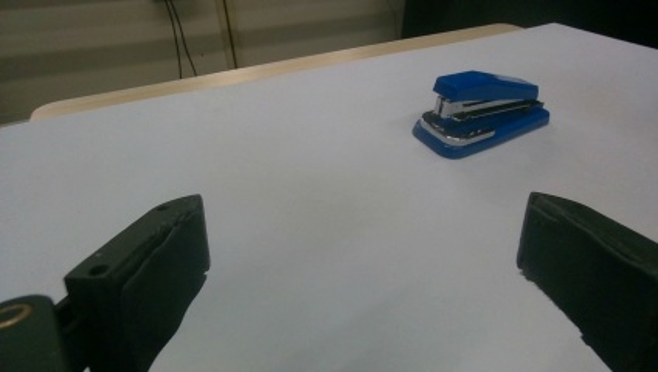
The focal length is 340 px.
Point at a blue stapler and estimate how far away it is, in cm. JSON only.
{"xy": [489, 110], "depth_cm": 29.3}
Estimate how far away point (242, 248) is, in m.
0.210
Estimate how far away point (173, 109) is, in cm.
34.5
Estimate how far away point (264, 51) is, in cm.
149.6
